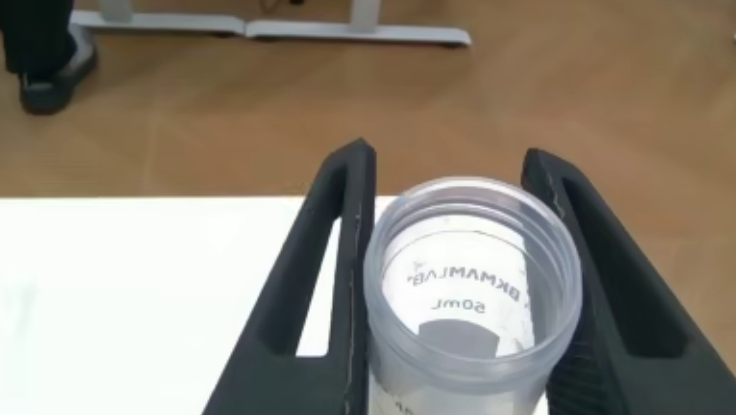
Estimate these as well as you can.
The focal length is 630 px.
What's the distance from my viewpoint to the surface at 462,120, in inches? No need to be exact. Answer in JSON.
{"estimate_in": 58}
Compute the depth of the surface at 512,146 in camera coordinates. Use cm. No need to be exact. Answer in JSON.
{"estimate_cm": 143}
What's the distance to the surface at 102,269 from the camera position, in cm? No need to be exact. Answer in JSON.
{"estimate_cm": 28}
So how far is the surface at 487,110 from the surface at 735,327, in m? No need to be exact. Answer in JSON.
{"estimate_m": 0.71}
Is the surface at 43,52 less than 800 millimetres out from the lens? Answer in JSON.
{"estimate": false}
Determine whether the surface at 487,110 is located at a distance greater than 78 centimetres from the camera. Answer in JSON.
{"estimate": true}
